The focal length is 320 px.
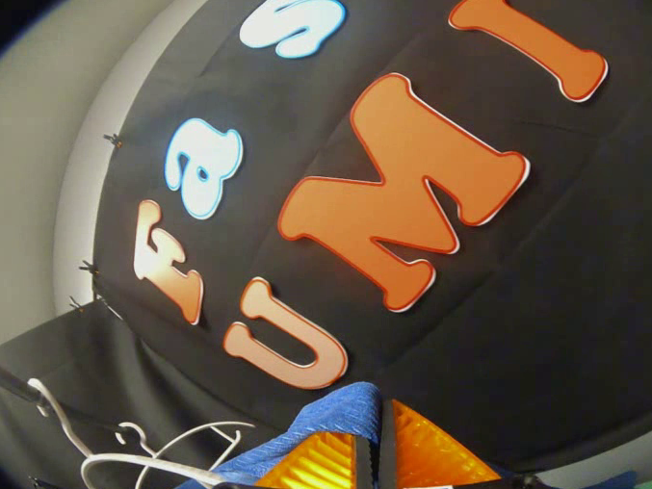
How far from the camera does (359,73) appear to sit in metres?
0.465

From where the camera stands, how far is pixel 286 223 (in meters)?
0.580

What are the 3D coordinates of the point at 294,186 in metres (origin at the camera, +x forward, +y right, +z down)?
(0.558, -0.060, -0.121)

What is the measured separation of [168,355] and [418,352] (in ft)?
2.375

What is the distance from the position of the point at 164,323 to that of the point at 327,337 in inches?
20.09

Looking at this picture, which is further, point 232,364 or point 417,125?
point 232,364

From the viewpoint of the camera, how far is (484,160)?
0.428 metres

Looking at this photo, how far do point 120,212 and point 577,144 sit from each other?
1121 millimetres

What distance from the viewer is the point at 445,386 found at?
0.561 meters

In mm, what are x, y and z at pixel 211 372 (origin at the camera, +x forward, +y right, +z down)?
(754, -333, 390)

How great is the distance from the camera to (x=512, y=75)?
368mm

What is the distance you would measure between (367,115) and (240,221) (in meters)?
0.340

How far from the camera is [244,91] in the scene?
560 millimetres

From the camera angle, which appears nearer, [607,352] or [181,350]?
[607,352]

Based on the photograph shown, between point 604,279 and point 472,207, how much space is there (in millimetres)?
314

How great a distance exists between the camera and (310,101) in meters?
0.510

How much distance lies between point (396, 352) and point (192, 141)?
2.266ft

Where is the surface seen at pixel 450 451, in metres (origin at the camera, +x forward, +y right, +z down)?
(0.079, 0.041, 0.082)

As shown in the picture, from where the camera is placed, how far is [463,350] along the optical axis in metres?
0.535

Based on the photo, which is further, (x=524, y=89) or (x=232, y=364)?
(x=232, y=364)

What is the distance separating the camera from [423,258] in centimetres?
50.9
